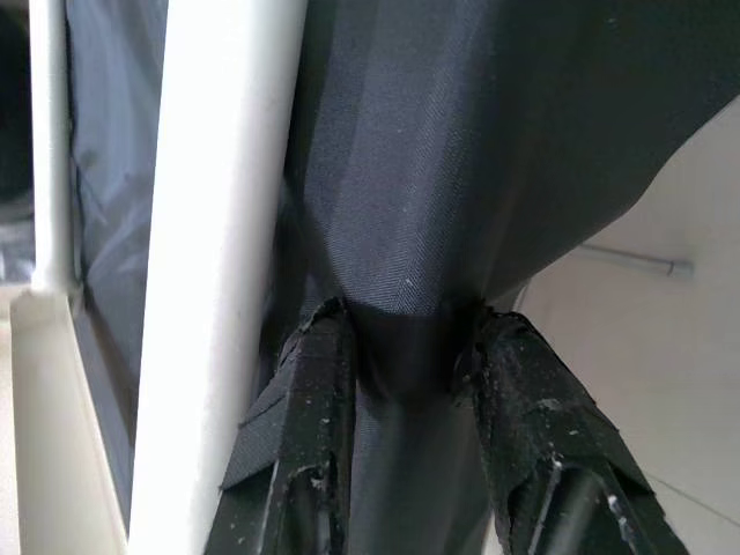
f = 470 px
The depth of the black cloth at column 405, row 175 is 8.6 cm.
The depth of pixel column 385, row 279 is 9.2 cm.
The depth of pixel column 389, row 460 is 10.4 cm.
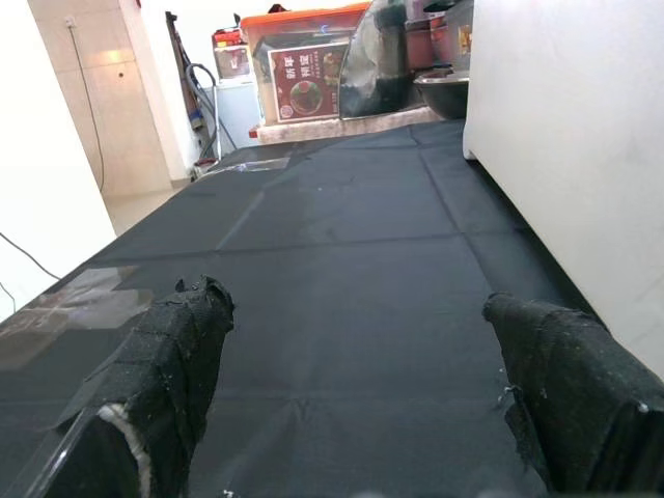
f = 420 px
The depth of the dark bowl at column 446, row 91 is 76.1 cm.
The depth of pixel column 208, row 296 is 9.1 cm.
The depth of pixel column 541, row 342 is 8.0 cm.
